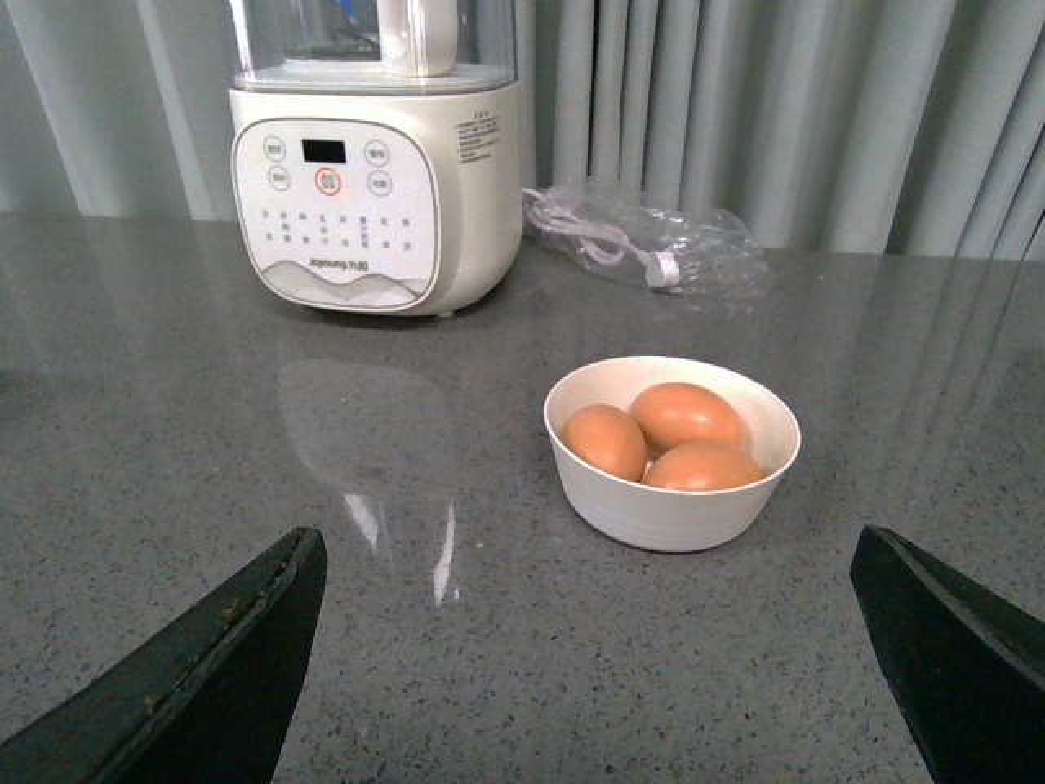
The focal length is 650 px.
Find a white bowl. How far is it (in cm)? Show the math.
Position in the image: (650, 518)
Opposite edges: (554, 454), (795, 454)
Span in pixels = 795 - 554 = 241 px
Actual span ~ 10.6 cm
Distance = focal length * actual span / span in pixels = 650 * 10.6 / 241 = 28.6 cm
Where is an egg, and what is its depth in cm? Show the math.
Position in the image: (600, 433)
Opposite edges: (569, 419), (646, 457)
Span in pixels = sqrt((646 - 569)**2 + (457 - 419)**2) = 86 px
Actual span ~ 4.1 cm
Distance = focal length * actual span / span in pixels = 650 * 4.1 / 86 = 31.0 cm
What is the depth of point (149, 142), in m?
0.736
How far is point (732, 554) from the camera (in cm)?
29.1
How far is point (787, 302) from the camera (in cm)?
55.5
